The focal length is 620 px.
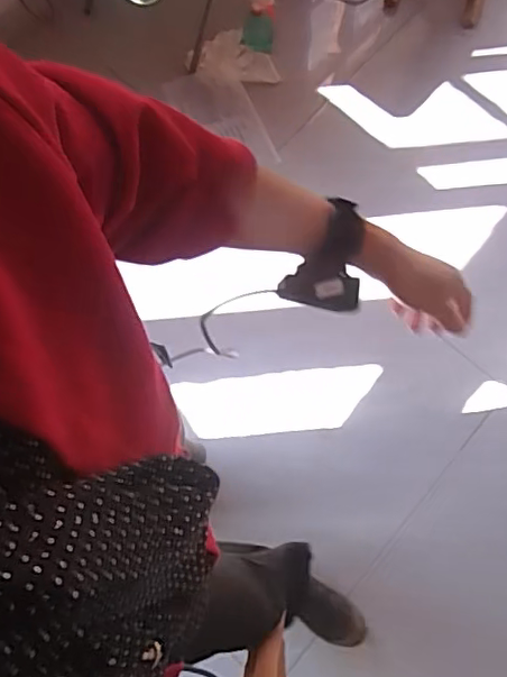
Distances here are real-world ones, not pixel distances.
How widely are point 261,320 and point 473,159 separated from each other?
0.685m

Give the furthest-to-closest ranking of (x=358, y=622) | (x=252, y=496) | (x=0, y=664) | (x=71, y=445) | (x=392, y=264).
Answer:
(x=252, y=496), (x=358, y=622), (x=392, y=264), (x=71, y=445), (x=0, y=664)

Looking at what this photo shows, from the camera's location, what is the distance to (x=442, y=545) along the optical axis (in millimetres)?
1304

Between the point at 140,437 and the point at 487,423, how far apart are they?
1.234 m

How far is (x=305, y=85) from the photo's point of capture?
5.317 feet

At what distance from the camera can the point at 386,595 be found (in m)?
1.313

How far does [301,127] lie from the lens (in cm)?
163.5

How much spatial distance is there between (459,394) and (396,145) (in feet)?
2.161

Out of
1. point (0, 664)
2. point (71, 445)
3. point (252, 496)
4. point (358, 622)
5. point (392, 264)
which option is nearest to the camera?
point (0, 664)

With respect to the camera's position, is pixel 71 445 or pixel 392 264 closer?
pixel 71 445

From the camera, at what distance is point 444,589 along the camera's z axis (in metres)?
1.291

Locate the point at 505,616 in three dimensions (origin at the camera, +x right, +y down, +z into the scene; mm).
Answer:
(497, 545, 1257)

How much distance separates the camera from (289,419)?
1423 millimetres

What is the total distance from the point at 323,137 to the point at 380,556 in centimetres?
102.9

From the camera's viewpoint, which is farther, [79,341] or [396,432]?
[396,432]

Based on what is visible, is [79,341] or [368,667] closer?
[79,341]

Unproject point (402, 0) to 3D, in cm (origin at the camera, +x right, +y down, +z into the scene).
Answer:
(41.0, -93.3, 163.6)

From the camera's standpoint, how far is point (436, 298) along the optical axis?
566 millimetres

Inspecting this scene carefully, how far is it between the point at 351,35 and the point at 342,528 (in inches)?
51.61

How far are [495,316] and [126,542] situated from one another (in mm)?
1348

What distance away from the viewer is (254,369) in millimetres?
1452

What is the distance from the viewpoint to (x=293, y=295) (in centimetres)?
53.4

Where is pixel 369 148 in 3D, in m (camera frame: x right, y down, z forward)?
(0.304, -0.496, 1.585)
